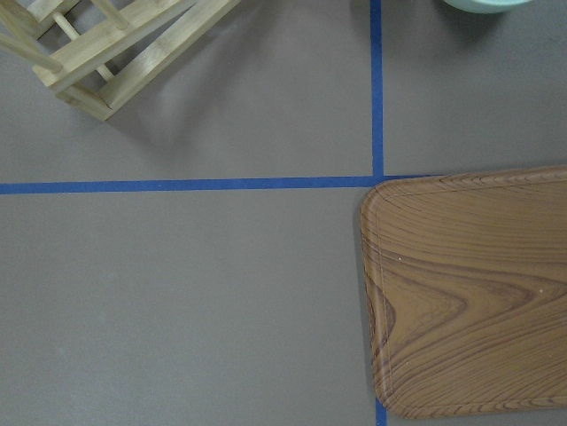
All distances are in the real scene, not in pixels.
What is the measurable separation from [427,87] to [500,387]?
0.278 metres

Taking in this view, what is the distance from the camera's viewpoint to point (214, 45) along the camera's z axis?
0.384 meters

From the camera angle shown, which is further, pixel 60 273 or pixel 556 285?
pixel 60 273

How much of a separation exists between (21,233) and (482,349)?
1.445 feet

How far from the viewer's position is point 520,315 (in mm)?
364

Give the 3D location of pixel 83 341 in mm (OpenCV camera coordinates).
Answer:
(-191, 121, 393)

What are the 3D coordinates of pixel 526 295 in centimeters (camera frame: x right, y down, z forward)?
(21.5, 7.1, 36.4)

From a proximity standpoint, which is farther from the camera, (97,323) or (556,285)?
(97,323)

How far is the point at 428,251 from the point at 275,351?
6.63 inches

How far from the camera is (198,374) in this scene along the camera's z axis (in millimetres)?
390

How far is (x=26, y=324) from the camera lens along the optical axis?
0.394 m

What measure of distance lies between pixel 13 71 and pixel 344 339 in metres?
0.404

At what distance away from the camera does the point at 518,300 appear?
0.364 m

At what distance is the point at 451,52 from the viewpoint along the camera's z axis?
37.7 cm

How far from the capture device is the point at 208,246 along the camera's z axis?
38.7 cm

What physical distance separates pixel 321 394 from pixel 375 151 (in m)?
0.233

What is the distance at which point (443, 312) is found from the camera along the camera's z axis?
0.367 m

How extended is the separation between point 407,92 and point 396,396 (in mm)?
276

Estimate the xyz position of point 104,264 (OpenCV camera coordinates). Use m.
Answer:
(-0.170, 0.048, 0.391)

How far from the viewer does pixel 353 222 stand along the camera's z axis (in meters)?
0.382
